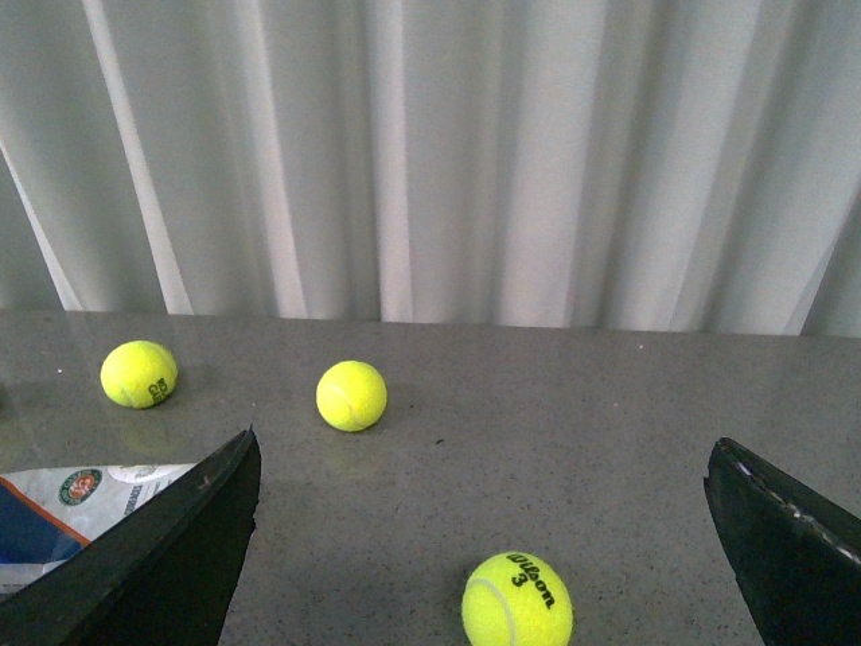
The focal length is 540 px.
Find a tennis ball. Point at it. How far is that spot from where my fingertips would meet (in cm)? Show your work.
Where the fingertips would meet: at (472, 449), depth: about 10.0 cm
Tennis ball: at (515, 598), depth: about 31.5 cm
Ahead = object depth - fingertip depth = 31.5 - 10.0 = 21.5 cm
Right of the fingertips: about 4.2 cm
Down from the fingertips: about 13.6 cm
Distance = sqrt(ahead^2 + right^2 + down^2) = sqrt(21.5^2 + 4.2^2 + 13.6^2) = 25.8 cm
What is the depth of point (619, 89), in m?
0.592
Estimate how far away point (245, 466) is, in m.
0.092
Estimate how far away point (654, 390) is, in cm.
60.2
